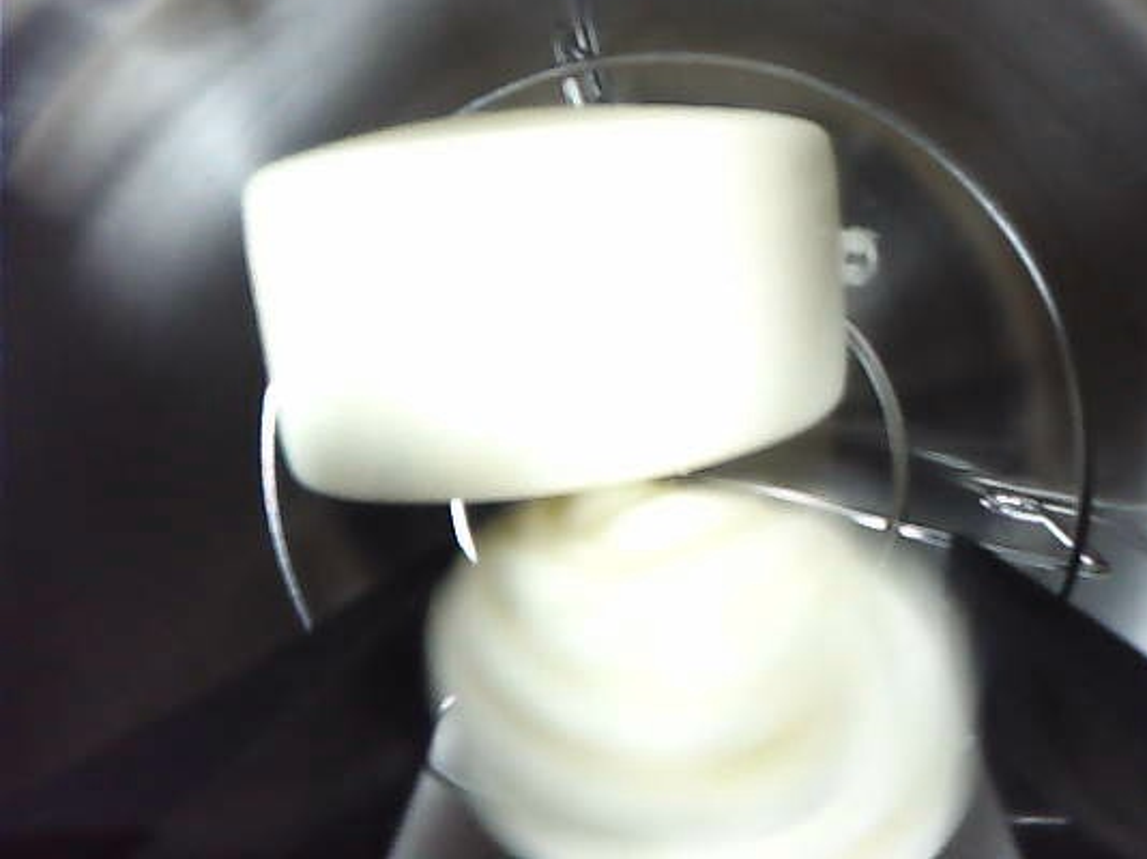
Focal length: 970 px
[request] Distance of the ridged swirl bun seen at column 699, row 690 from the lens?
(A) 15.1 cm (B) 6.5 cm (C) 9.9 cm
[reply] (C) 9.9 cm
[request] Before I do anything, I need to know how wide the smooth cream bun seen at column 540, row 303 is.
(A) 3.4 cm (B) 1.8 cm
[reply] (A) 3.4 cm
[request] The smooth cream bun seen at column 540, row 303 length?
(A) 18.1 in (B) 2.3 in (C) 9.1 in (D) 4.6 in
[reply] (B) 2.3 in
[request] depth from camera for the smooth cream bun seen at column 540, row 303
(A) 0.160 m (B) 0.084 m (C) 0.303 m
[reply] (B) 0.084 m
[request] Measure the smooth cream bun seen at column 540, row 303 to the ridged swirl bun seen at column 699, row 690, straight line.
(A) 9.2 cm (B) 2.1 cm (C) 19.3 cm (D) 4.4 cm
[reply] (D) 4.4 cm
